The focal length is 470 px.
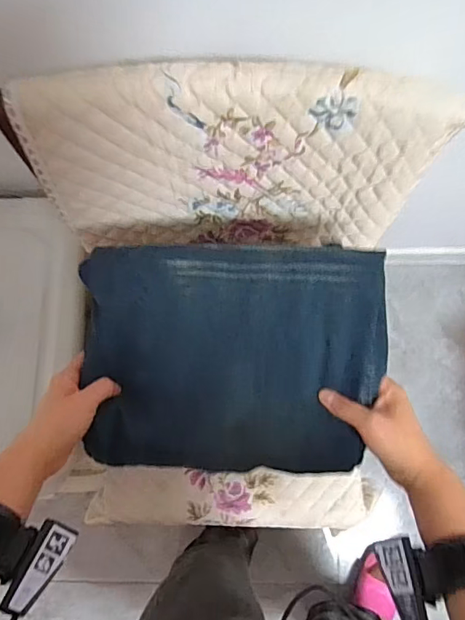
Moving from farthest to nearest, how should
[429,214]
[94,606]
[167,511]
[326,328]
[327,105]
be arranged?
[429,214]
[94,606]
[167,511]
[326,328]
[327,105]

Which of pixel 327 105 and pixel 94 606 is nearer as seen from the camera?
pixel 327 105

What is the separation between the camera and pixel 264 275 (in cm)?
47.1

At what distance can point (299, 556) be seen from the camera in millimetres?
1166

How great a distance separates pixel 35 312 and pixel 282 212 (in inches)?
15.38

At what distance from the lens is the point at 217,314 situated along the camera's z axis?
0.470 metres

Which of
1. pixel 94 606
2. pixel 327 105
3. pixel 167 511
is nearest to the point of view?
pixel 327 105

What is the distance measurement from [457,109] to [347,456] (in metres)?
0.328

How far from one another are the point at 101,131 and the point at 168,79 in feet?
0.272

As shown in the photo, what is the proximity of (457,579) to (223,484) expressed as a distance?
443 millimetres

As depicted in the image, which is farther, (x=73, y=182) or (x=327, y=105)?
(x=73, y=182)

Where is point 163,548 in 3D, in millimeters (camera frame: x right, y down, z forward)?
(-164, 565, 1123)

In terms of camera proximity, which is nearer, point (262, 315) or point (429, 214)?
point (262, 315)

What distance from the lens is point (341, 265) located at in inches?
17.77

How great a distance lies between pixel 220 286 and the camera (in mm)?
473

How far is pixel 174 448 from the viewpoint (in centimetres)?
45.2

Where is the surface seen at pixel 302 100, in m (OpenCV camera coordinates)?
(0.061, -0.182, 0.411)

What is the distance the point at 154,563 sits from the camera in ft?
3.665

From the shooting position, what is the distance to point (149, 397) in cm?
45.9

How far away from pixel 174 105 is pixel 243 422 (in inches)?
11.64

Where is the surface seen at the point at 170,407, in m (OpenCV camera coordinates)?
(-0.060, 0.094, 0.457)

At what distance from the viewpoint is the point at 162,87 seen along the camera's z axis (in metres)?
0.406

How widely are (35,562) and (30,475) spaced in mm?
66
